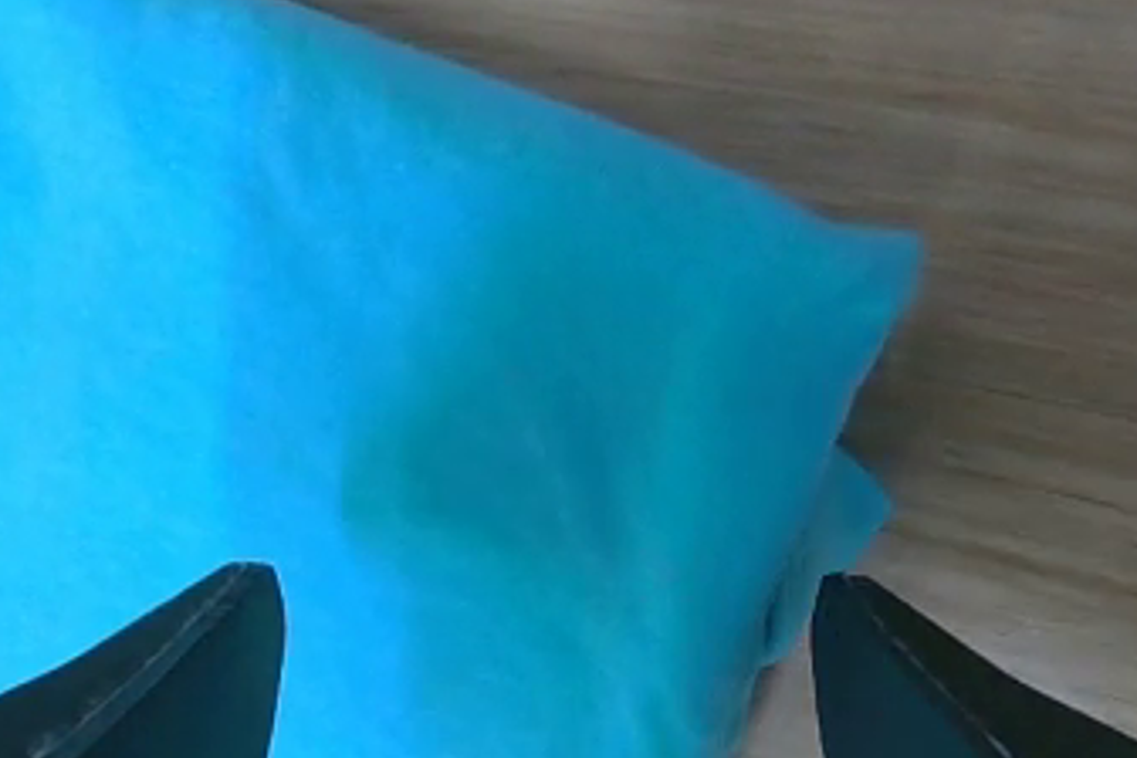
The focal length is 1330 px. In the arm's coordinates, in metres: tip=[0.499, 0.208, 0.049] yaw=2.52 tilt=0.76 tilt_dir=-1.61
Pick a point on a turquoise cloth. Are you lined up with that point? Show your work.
Turquoise cloth: at (52, 272)
Spot straight below the gripper: (597, 557)
Error right in the image ≈ -0.085 m
Error up in the image ≈ 0.030 m
Image right, in the arm's axes = (cos(yaw), sin(yaw)) = (cos(2.52), sin(2.52)) = (-0.813, 0.582)
Image up, in the arm's axes = (-sin(yaw), cos(yaw)) = (-0.582, -0.813)
Move = error right × image right + error up × image up = -0.085 × (-0.813, 0.582) + 0.030 × (-0.582, -0.813) = (0.052, -0.074) m
New position = tip + move = (0.499, 0.208) + (0.052, -0.074) = (0.551, 0.134) m
Length of the move = √(0.052² + (-0.074)²) = 0.090 m
Lined up (within 0.02 m)? 0.090 ≥ 0.02, so no
